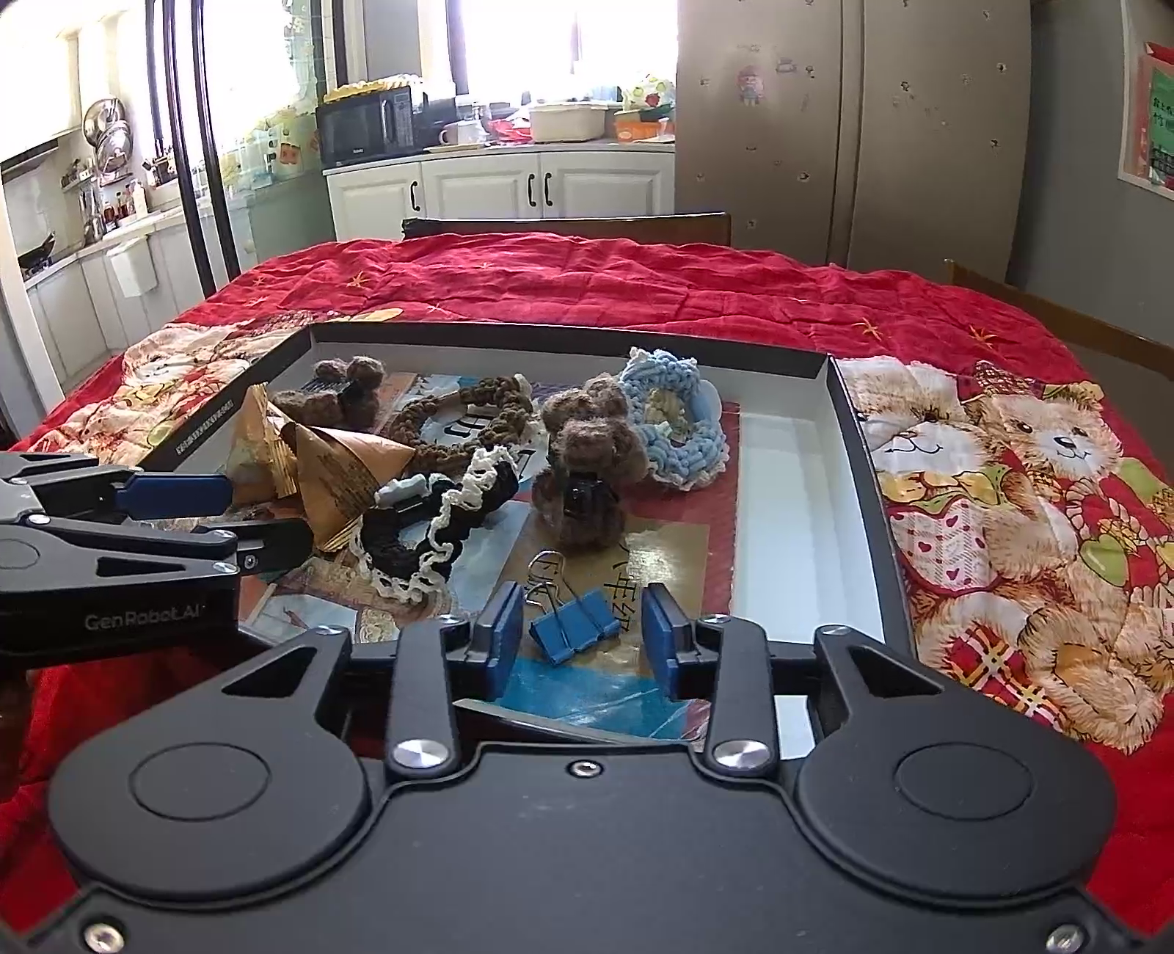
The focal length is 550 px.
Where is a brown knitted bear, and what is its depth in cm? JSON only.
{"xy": [596, 455], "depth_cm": 17.5}
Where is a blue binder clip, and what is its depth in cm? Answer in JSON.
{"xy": [572, 627], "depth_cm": 16.6}
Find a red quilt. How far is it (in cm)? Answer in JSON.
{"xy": [544, 279], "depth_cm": 43.5}
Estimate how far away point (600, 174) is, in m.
1.53
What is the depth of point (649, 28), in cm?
154.1
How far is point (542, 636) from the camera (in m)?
0.16
